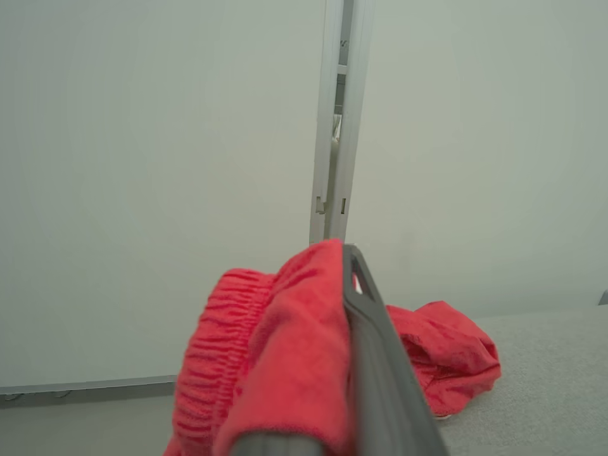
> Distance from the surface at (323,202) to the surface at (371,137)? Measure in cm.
~15.9 cm
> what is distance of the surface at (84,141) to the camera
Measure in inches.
~20.4 in
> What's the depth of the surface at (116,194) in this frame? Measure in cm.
~55.5 cm
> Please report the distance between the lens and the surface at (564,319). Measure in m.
~0.475 m
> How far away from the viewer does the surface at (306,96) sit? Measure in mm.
~552 mm
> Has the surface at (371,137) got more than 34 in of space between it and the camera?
nope
